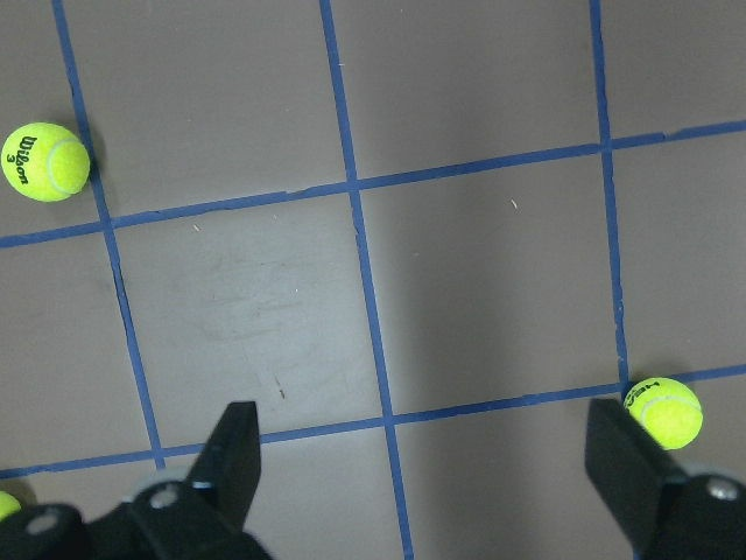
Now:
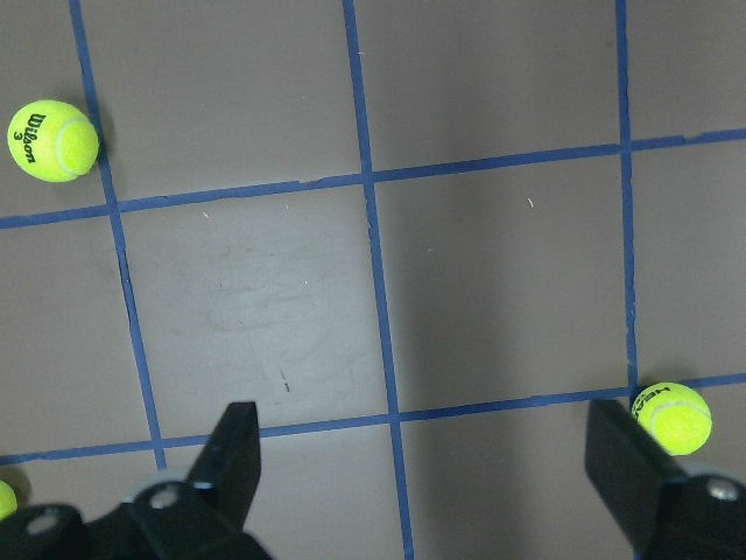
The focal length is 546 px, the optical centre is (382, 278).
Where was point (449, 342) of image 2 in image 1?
[439, 344]
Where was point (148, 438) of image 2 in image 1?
[148, 447]
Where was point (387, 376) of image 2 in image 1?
[380, 380]
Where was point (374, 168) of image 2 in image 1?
[359, 176]
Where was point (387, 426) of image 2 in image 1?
[382, 429]
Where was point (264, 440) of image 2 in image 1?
[262, 444]
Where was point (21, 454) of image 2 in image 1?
[25, 467]
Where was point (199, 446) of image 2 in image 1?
[199, 451]
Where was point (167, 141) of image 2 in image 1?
[156, 158]
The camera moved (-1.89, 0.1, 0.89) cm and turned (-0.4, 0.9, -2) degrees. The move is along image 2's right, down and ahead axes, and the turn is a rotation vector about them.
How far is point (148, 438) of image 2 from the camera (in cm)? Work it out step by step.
Same point in image 1: (148, 447)
Lens distortion: small
With the camera's turn undone = (148, 447) rotated by (0.4, -0.9, 2) degrees = (133, 436)
Disparity in x = 133 - 148 = -15 px
Pixels from centre = 133 - 382 = -249 px
Depth = (focal length * move right - pixels from centre * move ahead) / disparity = (546 * (-1.89) - (-249) * 0.89) / (-15) = (-1031.94 - (-221.61)) / (-15) = -810.33 / (-15) = 54.0 cm
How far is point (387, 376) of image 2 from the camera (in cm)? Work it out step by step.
Same point in image 1: (380, 380)
Lens distortion: small
With the camera's turn undone = (380, 380) rotated by (0.4, -0.9, 2) degrees = (368, 376)
Disparity in x = 368 - 387 = -19 px
Pixels from centre = 368 - 382 = -14 px
Depth = (focal length * move right - pixels from centre * move ahead) / disparity = (546 * (-1.89) - (-14) * 0.89) / (-19) = (-1031.94 - (-12.46)) / (-19) = -1019.48 / (-19) = 53.7 cm
